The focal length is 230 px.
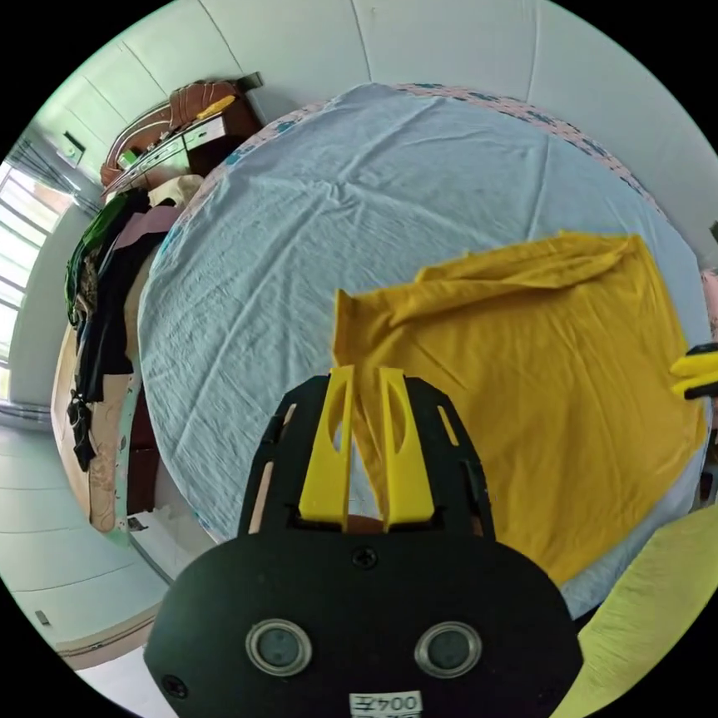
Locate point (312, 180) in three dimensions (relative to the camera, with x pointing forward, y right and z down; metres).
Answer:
(0.350, -0.084, -0.320)

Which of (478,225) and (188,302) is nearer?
(478,225)

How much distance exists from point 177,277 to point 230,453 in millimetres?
345

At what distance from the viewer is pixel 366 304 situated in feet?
0.87

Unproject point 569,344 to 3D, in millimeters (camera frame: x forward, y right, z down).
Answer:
(214, 253, -22)

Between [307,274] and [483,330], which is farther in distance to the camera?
[307,274]

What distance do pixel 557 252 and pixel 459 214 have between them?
0.486 feet

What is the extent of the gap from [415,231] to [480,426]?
25.5 cm

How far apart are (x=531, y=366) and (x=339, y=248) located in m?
0.28

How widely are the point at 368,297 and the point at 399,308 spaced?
3.9 cm

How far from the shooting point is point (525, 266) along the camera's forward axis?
24.1cm

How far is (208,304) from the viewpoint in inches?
12.79

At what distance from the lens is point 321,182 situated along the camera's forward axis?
1.126 feet

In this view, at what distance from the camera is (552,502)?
175 mm

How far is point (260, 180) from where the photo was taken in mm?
380

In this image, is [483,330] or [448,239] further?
[448,239]

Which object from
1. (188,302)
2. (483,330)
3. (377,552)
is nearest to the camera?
(377,552)

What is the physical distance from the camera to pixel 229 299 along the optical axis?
317 millimetres

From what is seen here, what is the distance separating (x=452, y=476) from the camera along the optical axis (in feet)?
0.22

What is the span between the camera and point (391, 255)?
285mm

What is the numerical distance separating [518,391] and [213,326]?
16.02 inches

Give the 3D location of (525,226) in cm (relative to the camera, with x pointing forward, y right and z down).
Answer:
(26.3, 24.1, -19.8)

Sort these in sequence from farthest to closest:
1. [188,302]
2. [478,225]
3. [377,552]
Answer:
[188,302]
[478,225]
[377,552]
